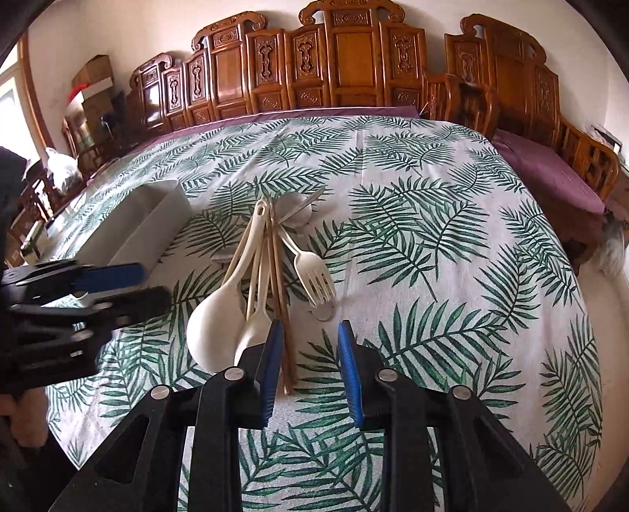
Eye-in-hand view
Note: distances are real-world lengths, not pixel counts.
How far would I have to move to get from the spot at pixel (x=477, y=368) to the spot at pixel (x=277, y=249) in a straight line? Answer: Around 20.7 centimetres.
From where this photo was taken, how far away is the spot at pixel (x=274, y=438)? Answer: Looks like 13.0 centimetres.
What is the depth value of the spot at pixel (x=476, y=227)? Answer: 24.4 centimetres or so.
how far is the spot at pixel (x=413, y=123) from the spot at pixel (x=495, y=165) in real life Answer: Roughly 22.4 centimetres.
am i right that the spot at pixel (x=413, y=123) is further from camera than the spot at pixel (x=477, y=368) Answer: yes
